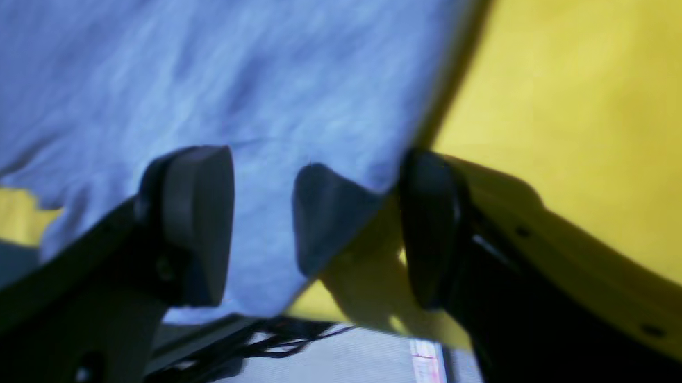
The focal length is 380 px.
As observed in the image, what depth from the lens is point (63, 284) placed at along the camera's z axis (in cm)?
6.0

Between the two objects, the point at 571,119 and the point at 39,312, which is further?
the point at 571,119

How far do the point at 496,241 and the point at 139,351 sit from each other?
77mm

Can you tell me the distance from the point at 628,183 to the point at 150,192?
0.110m

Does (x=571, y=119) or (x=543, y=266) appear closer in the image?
(x=543, y=266)

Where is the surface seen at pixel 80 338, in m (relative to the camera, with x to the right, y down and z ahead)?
(-0.044, 0.025, 0.061)

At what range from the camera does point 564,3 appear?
9.6 cm

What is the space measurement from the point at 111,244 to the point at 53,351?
0.068ft

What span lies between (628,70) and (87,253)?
0.121 m

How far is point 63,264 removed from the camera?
6.5cm

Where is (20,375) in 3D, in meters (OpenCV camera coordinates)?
(-0.045, 0.026, 0.050)

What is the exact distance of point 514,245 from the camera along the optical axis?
0.072 meters

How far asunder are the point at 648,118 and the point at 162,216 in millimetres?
110

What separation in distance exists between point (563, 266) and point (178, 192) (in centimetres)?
7.5

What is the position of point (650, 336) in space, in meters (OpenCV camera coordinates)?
(0.041, 0.019, 0.053)

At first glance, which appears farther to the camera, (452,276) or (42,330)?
(452,276)

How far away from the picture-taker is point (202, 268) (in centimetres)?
8.6

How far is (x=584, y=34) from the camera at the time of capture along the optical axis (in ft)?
0.311

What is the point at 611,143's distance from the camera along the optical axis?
9.6 cm

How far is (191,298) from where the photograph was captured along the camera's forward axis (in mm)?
90

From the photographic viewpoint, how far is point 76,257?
0.067 meters
